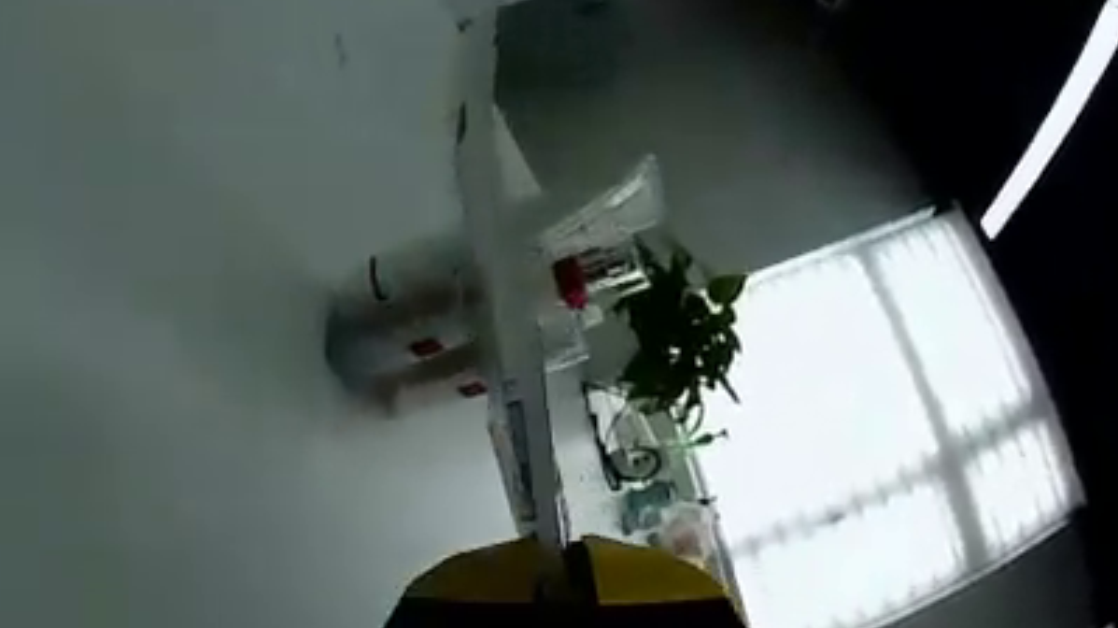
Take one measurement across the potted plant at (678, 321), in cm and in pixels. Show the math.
Physical span ~ 37.9 cm
Opposite edges: (671, 419), (684, 249)
Span in pixels = sqrt((684 - 671)**2 + (419 - 249)**2) = 170 px
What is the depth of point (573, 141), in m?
3.014
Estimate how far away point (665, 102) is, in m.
3.012
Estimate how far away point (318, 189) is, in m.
0.333
